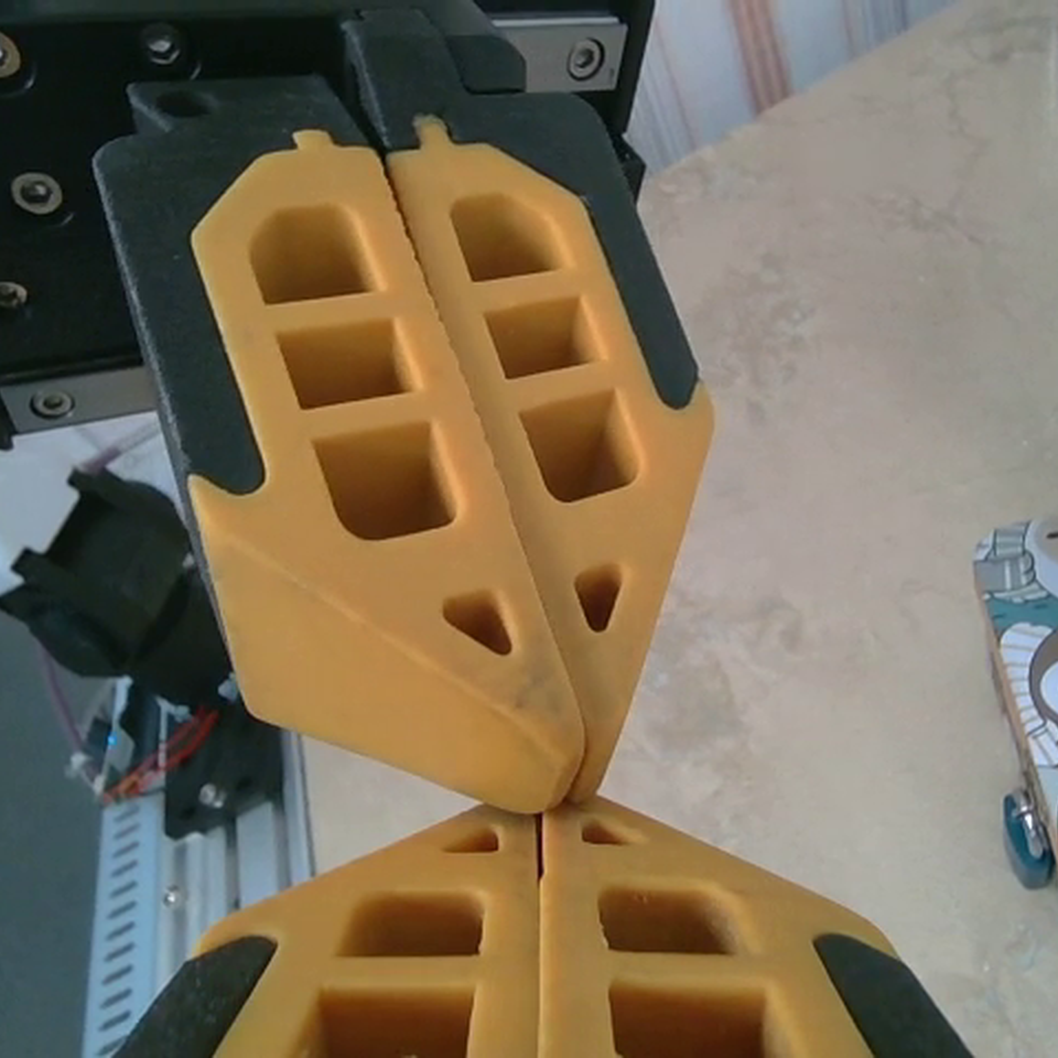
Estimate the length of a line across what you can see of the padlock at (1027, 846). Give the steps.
True size ≈ 3.2 cm
Edges: (1012, 792), (1039, 887)
Size in the image = sqrt((1039 - 1012)^2 + (887 - 792)^2) = 99 px
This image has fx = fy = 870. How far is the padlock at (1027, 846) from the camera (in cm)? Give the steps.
Depth = focal length * true size / size in the image = 870 * 3.2 / 99 = 28.1 cm
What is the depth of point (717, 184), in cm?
61.8
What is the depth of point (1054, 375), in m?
0.409
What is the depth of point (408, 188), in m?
0.088
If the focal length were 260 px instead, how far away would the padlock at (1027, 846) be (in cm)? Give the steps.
Depth = focal length * true size / size in the image = 260 * 3.2 / 99 = 8.4 cm
